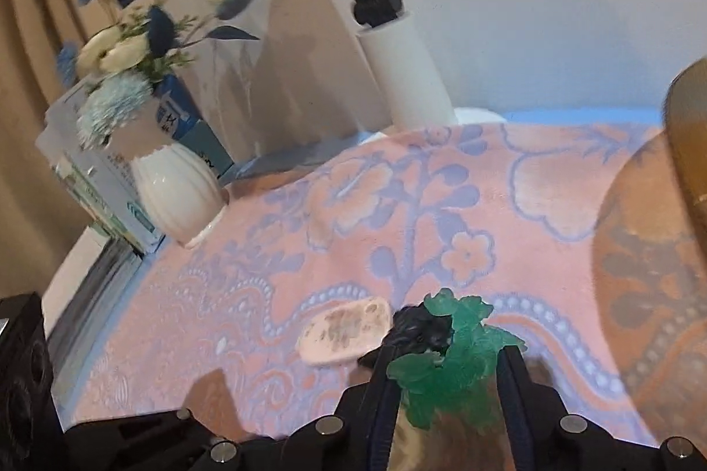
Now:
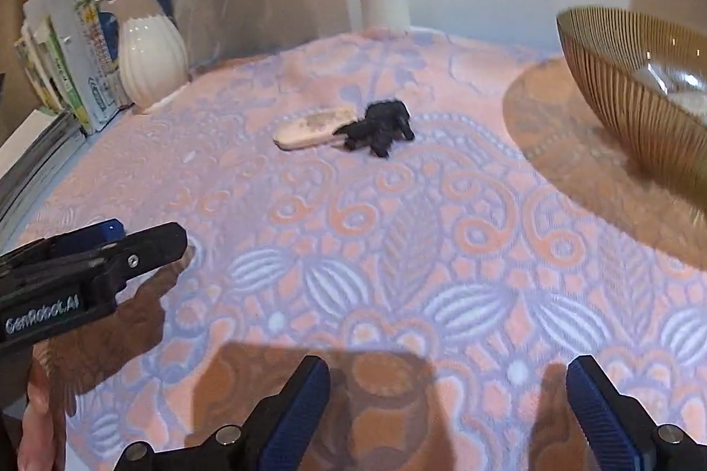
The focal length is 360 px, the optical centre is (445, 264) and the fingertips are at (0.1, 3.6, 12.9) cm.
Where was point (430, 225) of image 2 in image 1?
out of view
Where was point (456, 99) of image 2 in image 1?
[526, 260]
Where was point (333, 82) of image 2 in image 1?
[361, 242]
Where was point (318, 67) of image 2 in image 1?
[343, 211]
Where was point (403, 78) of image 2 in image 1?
[449, 229]
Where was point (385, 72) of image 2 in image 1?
[423, 220]
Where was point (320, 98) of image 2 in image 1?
[349, 269]
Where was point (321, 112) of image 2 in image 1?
[347, 306]
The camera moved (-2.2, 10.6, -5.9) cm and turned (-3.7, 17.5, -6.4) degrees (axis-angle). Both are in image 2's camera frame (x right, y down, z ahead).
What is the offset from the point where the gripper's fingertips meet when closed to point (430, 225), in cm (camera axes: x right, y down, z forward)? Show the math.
In image 1: out of view, so can't triangulate
Depth ≈ 16.5 cm
Right of the camera = (x − centre x) × depth / focal length = (430 − 445) × 16.5 / 360 = -0.7 cm
Down from the camera = (y − centre y) × depth / focal length = (225 − 264) × 16.5 / 360 = -1.8 cm
From the fingertips = (right, down, depth) − fingertips = (-0.7, -1.8, 16.5) − (0.1, 3.6, 12.9) = (-0.8, -5.4, 3.6) cm
Is that point where the fingertips would close? no
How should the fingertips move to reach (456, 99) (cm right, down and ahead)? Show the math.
In image 1: (526, 260)
Lens distortion: too large to triangulate
Depth ≈ 23.9 cm
Right of the camera ≈ 0.8 cm
Down from the camera ≈ -11.9 cm
From the fingertips = (right, down, depth) − fingertips = (0.8, -11.9, 23.9) − (0.1, 3.6, 12.9) = (0.7, -15.5, 11.0) cm
Is that point where the fingertips would close? no
